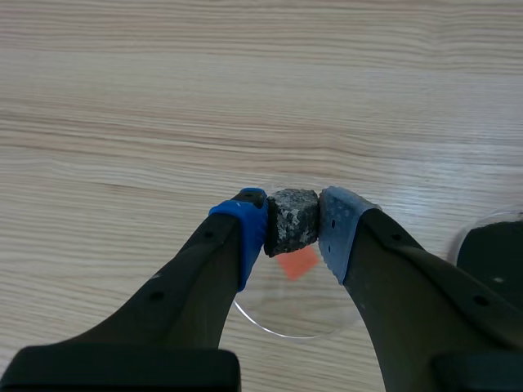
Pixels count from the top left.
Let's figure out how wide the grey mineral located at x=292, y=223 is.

about 0.023 m

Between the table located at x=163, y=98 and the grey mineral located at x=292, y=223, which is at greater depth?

the table

